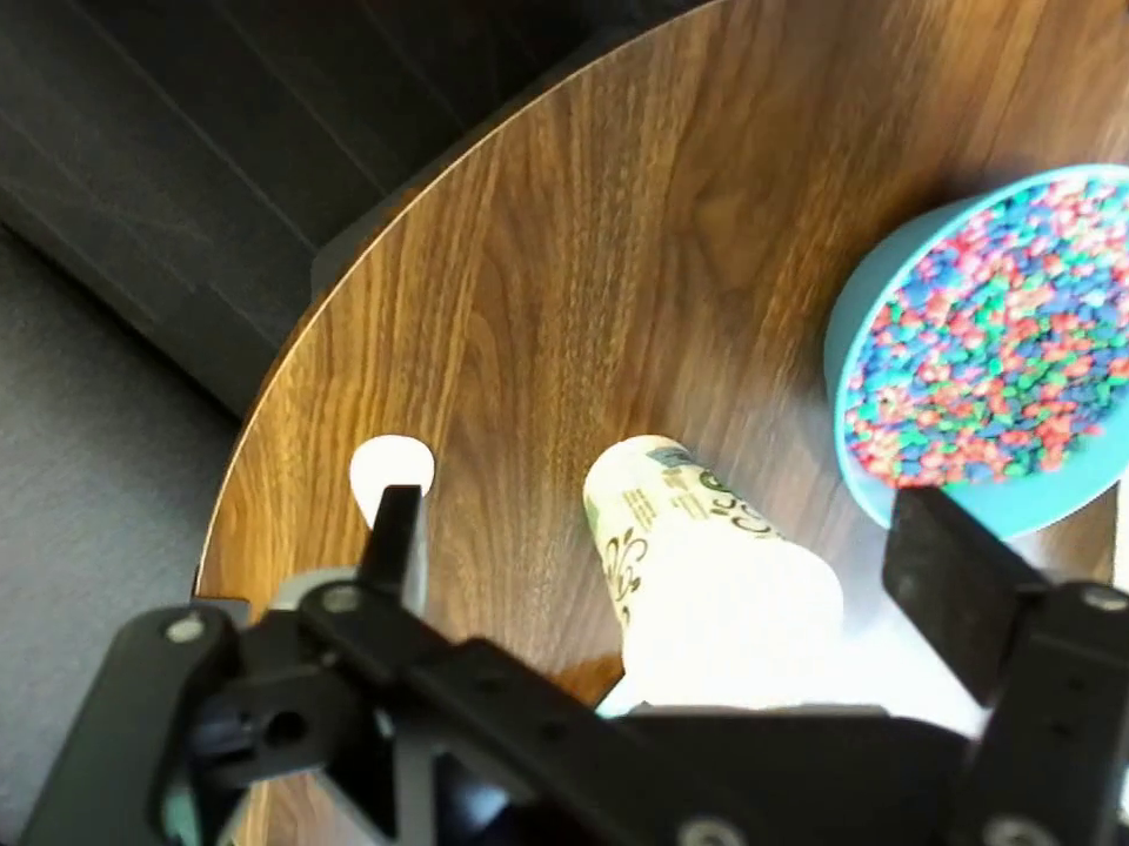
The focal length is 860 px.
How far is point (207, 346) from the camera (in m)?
1.421
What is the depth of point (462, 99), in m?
1.300
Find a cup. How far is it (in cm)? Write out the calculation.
Pixel: (662, 529)
Edges: (606, 580), (826, 562)
Size in the image = √((826 - 606)² + (580 - 562)²) = 221 px
Physical size ≈ 8.7 cm
Depth = focal length · physical size / size in the image = 860 · 8.7 / 221 = 33.9 cm
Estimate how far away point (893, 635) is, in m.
0.513
